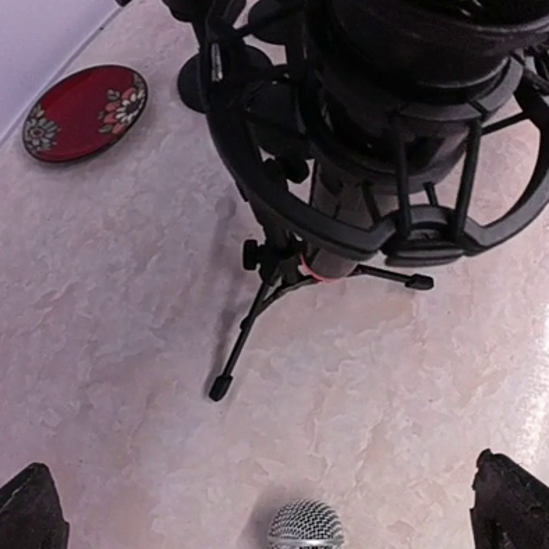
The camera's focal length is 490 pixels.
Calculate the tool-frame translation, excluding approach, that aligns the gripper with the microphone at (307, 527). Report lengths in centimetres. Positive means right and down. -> [+2.8, +18.8]
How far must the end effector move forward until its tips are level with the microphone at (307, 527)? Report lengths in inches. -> 4.2
